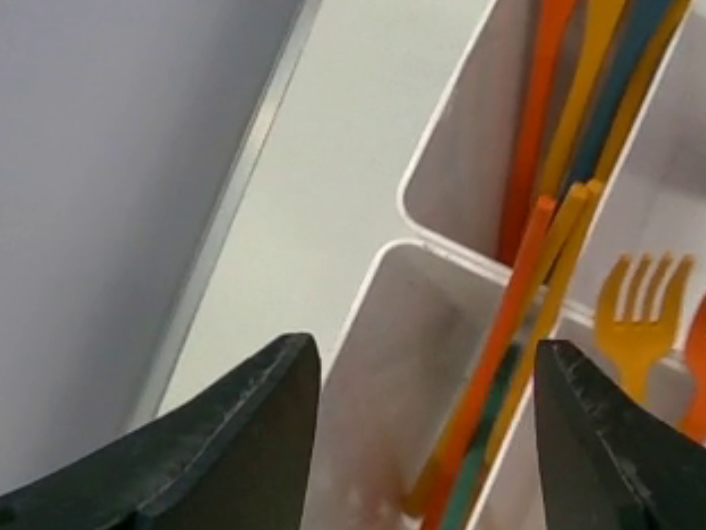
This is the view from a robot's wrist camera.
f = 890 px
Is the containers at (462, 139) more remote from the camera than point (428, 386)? no
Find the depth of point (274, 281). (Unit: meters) roughly 0.394 m
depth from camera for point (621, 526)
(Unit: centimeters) roughly 7.3 cm
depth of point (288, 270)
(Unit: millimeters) roughly 394 mm
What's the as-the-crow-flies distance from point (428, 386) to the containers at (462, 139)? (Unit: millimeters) roughly 90 mm
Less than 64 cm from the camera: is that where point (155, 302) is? yes
